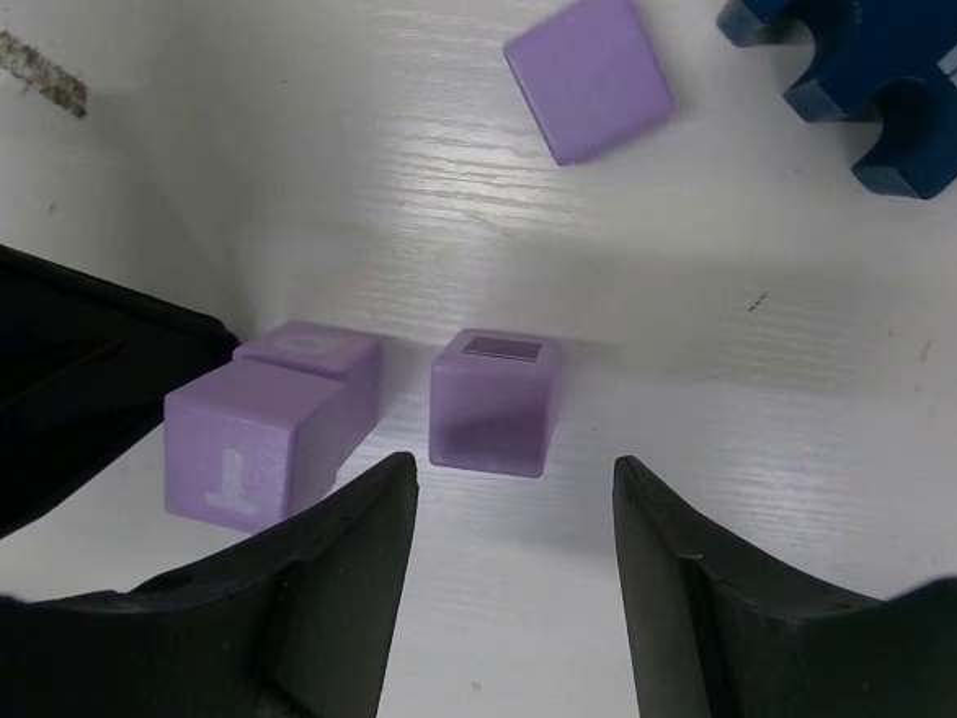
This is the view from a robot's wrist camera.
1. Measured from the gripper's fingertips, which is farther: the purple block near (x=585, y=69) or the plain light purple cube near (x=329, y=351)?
the purple block
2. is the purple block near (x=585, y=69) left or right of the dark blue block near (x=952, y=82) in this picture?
left
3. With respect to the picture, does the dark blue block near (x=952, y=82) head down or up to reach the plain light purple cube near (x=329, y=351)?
down
